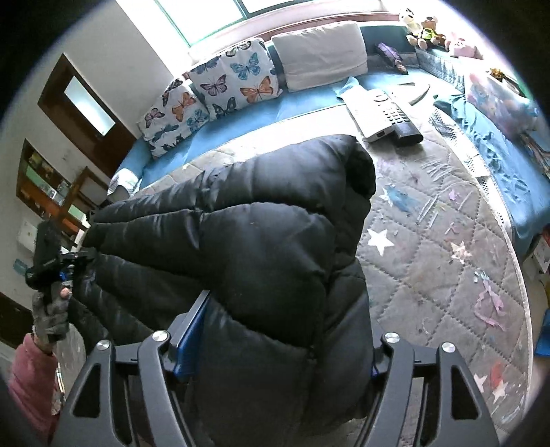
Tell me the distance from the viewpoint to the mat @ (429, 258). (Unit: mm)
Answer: Approximately 161 millimeters.
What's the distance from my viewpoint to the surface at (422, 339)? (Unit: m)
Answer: Approximately 0.131 meters.
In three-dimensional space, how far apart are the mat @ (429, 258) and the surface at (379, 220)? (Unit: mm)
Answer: Approximately 66 millimeters.
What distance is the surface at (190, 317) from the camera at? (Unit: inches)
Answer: Approximately 3.4 inches.
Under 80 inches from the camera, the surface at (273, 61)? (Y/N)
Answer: Y.
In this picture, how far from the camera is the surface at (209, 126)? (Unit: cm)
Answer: Approximately 141.2 centimeters.
